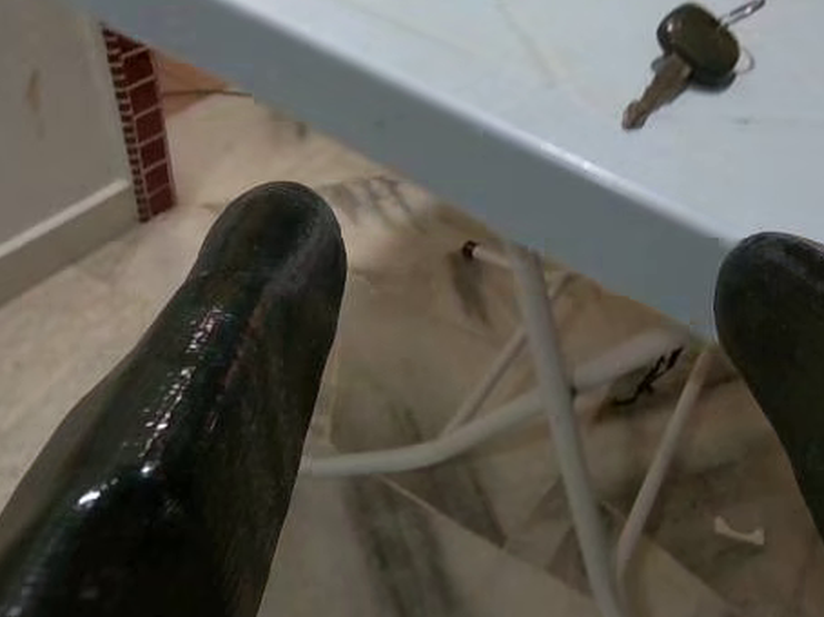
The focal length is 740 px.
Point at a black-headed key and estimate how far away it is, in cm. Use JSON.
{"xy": [697, 44], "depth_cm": 28.6}
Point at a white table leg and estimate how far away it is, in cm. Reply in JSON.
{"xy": [556, 391], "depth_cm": 60.7}
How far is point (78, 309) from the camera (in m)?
1.029
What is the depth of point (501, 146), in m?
0.242
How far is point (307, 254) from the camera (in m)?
0.090
